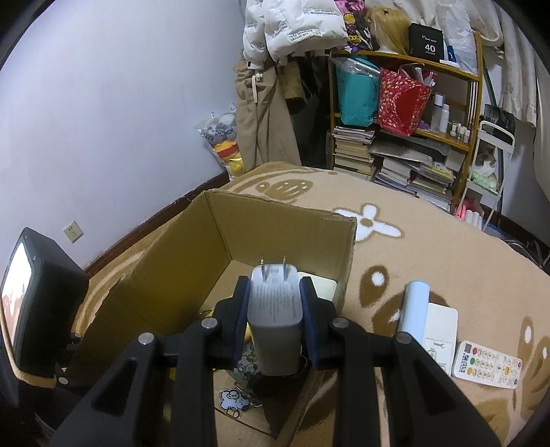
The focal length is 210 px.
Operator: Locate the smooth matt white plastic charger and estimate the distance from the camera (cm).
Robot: (275,313), 9 centimetres
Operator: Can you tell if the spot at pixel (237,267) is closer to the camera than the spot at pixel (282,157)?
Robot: yes
